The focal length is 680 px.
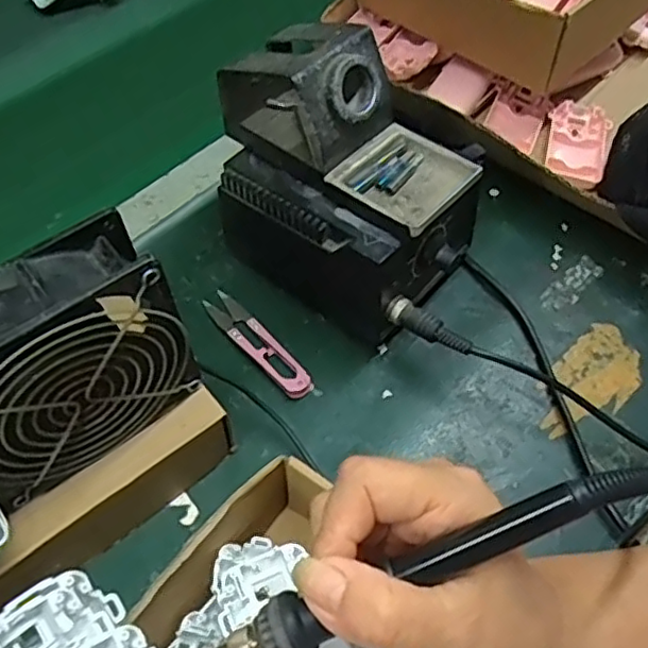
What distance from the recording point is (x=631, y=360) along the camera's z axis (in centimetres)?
46.4

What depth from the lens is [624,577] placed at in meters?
0.292

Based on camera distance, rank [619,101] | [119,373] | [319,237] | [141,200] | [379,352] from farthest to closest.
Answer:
[619,101]
[141,200]
[379,352]
[319,237]
[119,373]

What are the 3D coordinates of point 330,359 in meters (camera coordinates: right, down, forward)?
(0.005, 0.024, 0.463)

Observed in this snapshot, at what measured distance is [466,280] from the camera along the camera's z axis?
501 mm

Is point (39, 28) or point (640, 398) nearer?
point (640, 398)

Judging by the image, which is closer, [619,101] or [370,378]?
[370,378]

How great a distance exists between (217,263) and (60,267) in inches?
8.54

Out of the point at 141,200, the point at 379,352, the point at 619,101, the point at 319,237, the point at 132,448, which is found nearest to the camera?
the point at 132,448

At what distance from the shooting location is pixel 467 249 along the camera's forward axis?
1.665ft

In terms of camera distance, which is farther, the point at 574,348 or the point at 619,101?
the point at 619,101

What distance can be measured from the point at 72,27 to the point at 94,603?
2.111 feet

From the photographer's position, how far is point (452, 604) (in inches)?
8.78

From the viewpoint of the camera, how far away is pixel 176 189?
54.5 centimetres

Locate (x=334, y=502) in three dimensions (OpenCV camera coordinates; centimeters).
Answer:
(0.3, 6.2, 23.2)

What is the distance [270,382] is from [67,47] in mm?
468

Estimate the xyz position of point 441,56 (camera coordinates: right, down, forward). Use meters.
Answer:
(0.106, -0.242, 0.611)

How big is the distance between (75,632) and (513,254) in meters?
0.389

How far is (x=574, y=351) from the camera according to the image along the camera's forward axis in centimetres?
46.8

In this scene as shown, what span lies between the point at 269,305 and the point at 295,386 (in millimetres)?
74

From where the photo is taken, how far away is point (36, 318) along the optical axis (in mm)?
271

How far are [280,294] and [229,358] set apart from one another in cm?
6.3

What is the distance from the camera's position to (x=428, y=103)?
0.554 metres
